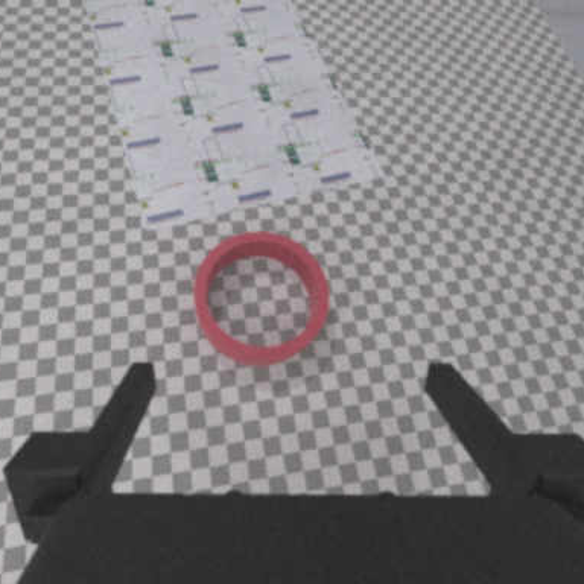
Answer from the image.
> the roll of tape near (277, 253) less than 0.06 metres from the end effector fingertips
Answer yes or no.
no
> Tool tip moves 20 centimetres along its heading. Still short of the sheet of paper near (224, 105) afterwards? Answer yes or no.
yes
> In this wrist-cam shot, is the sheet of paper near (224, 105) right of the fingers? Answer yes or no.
no
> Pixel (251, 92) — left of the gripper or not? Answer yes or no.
yes
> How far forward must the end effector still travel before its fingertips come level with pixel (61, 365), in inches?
3.2
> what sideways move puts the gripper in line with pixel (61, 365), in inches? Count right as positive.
-5.6
